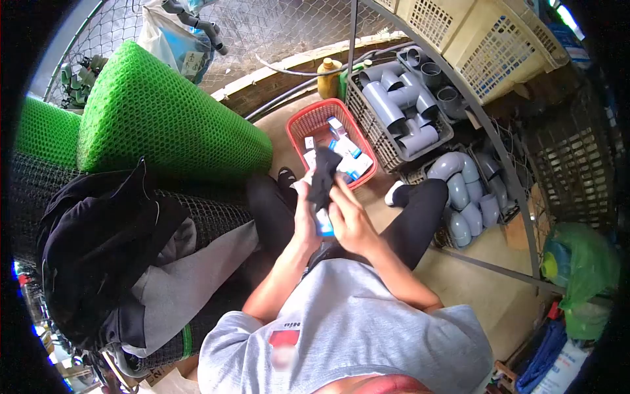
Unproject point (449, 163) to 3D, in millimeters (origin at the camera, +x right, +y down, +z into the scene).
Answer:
(589, -170, 777)

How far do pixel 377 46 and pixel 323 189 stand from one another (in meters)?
1.201

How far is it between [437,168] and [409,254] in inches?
18.18

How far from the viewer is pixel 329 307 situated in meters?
0.312

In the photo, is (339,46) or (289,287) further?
(339,46)

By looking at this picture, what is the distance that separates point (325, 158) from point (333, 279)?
0.813ft

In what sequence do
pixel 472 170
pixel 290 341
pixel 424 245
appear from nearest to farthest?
pixel 290 341
pixel 424 245
pixel 472 170

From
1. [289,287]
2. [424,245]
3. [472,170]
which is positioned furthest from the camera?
[472,170]

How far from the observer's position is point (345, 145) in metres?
0.998

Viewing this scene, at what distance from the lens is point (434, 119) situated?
0.796 metres

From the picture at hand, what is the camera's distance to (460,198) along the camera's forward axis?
790 millimetres

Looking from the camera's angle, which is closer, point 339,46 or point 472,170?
point 472,170

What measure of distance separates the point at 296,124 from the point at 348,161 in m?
0.346

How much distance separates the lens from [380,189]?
1.113 meters

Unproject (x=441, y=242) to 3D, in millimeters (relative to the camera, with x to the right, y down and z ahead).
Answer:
(647, 225, 928)

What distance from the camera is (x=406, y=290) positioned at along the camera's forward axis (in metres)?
0.365

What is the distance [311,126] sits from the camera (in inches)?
43.81

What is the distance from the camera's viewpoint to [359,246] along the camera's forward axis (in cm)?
36.5

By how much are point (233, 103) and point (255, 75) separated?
0.758 ft

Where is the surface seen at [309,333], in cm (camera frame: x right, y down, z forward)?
(-1.5, 17.7, 22.7)

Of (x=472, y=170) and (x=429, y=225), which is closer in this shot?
(x=429, y=225)

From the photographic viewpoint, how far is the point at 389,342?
200 millimetres

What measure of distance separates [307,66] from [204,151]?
0.812m
